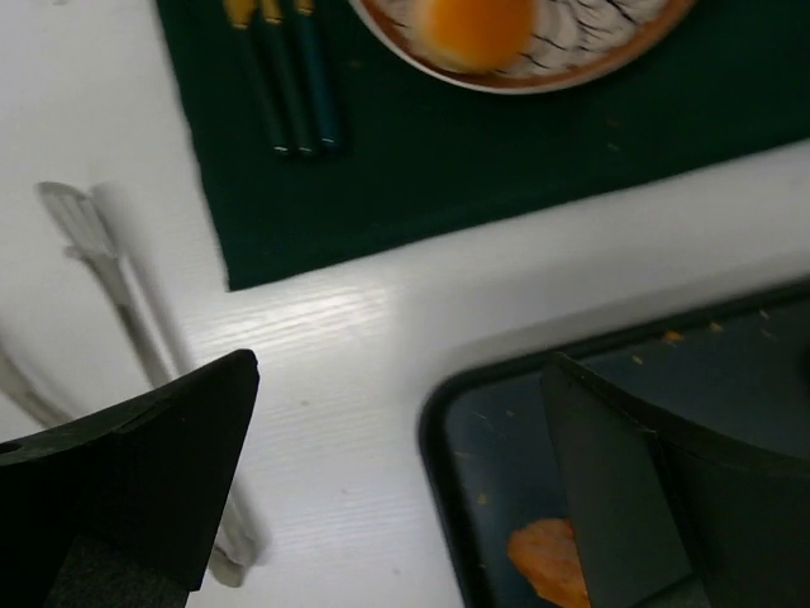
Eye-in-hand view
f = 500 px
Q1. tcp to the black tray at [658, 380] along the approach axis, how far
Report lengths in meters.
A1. 0.073 m

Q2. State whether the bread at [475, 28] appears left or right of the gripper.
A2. Right

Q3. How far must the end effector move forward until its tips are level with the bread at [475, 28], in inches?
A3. 6.3 in

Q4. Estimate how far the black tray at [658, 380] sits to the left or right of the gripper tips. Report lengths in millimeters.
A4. 150 mm to the right

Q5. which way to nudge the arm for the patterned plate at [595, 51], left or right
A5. Right

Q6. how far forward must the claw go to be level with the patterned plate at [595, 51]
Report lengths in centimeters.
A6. 19.2 cm

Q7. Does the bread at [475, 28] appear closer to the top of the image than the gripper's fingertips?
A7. Yes

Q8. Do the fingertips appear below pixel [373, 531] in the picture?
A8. No

